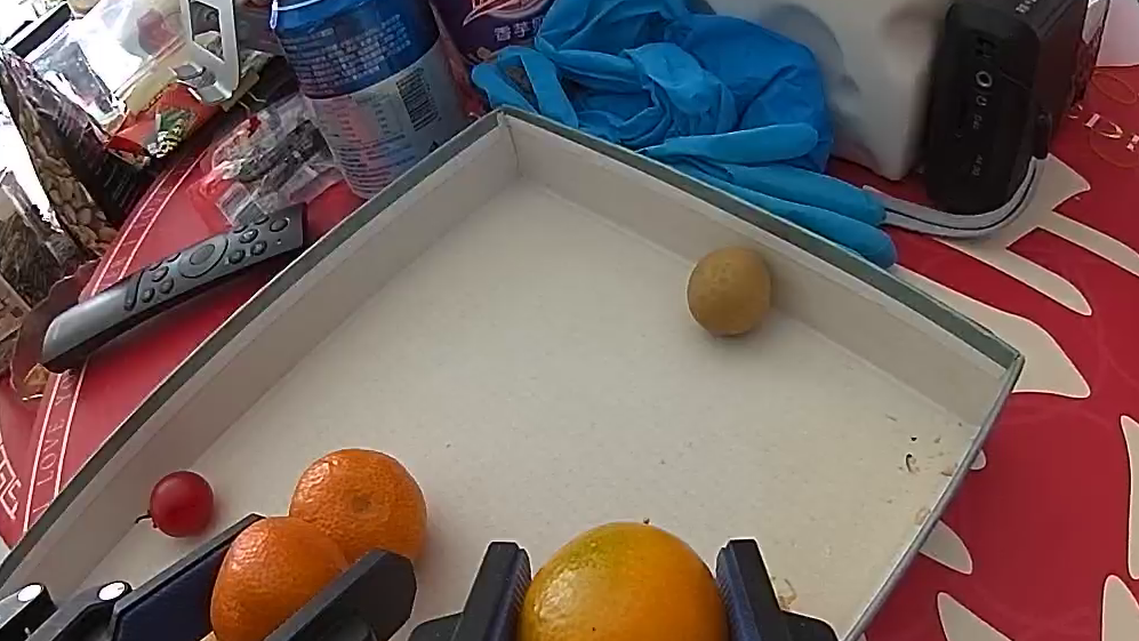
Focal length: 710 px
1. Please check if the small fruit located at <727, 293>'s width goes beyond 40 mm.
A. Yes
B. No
B.
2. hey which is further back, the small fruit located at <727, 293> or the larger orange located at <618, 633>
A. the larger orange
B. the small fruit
B.
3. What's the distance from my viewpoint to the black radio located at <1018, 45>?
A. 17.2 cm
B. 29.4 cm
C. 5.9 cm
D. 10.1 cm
A.
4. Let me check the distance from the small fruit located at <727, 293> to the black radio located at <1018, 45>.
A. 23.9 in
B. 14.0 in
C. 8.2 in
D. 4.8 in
D.
